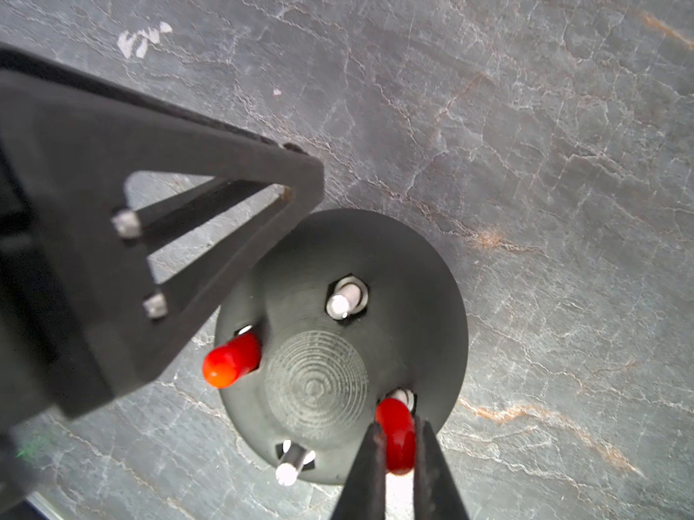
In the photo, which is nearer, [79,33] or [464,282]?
[464,282]

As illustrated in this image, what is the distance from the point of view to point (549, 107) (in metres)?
0.199

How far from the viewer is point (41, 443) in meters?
0.278

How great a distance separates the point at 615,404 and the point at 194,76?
13.91 inches

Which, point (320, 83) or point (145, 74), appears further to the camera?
point (145, 74)

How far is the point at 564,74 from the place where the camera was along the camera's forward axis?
0.643 feet

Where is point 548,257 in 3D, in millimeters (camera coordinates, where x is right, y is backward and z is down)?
(136, -204, -1)

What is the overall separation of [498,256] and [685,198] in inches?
5.01

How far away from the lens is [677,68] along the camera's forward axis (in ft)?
0.599

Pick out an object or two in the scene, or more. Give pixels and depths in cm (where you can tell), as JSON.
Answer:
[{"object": "protruding screws", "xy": [344, 301], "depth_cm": 11.9}, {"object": "red sleeve", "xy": [231, 360]}]

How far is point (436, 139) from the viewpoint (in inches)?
8.40

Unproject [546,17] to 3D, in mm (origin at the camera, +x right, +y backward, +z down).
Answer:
(130, -196, -147)

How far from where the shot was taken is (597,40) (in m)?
0.191

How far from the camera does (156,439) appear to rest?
0.858 feet

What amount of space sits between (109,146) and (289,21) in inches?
7.88

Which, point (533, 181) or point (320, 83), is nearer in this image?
point (533, 181)

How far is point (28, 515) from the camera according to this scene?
279mm

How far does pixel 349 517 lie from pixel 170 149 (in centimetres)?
8.3
